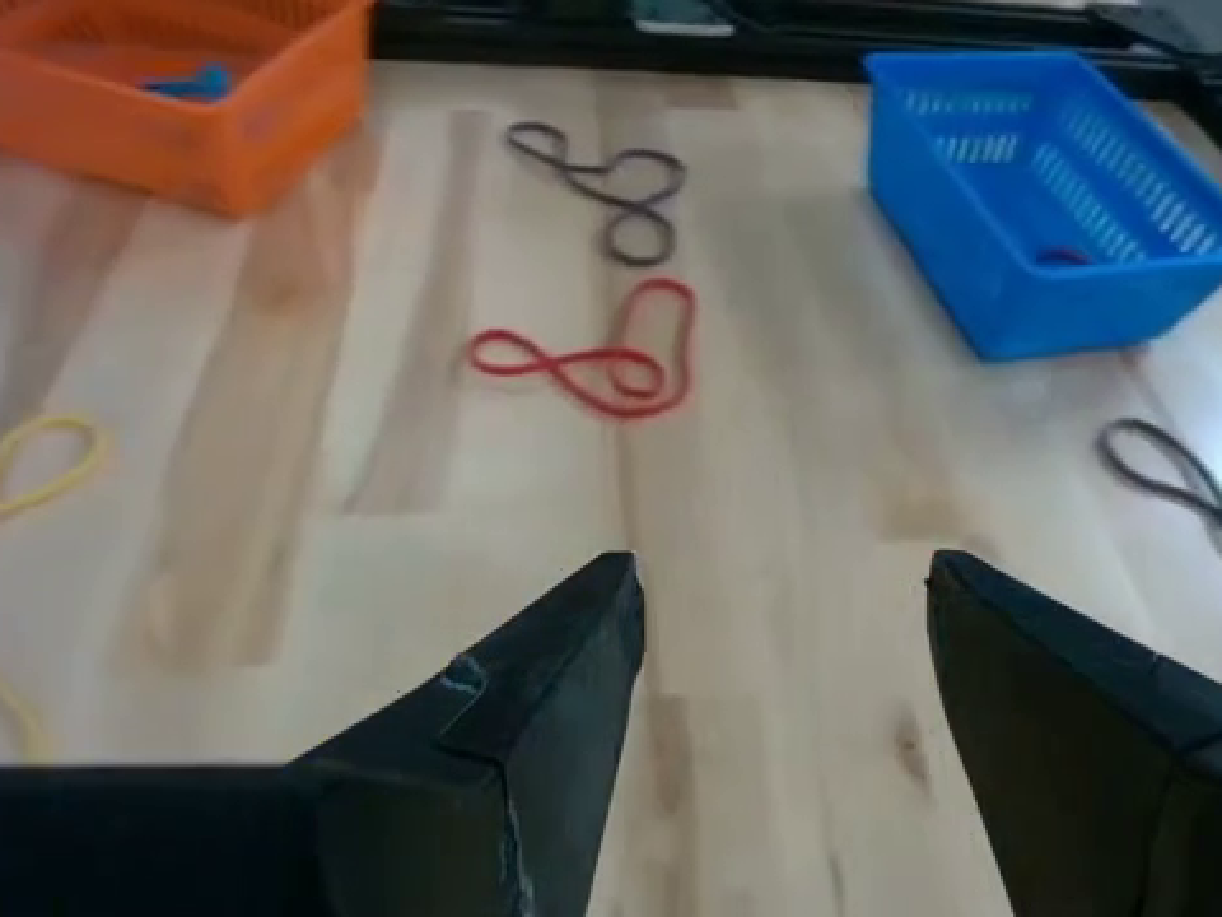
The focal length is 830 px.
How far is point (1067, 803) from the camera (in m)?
0.074
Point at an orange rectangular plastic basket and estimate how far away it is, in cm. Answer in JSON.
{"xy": [31, 67], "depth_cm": 28.8}
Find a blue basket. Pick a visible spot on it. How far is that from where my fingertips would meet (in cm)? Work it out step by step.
Where the fingertips would meet: pixel (802, 594), depth ≈ 10.9 cm
Blue basket: pixel (1027, 177), depth ≈ 41.2 cm
Forward = object depth − fingertip depth = 41.2 − 10.9 = 30.3 cm
Right of the fingertips ≈ 14.2 cm
Down from the fingertips ≈ -15.6 cm
Straight-line distance = √(forward² + right² + down²) = √(30.3² + 14.2² + (-15.6)²) = 36.9 cm
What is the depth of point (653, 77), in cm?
44.1
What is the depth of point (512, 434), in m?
0.281
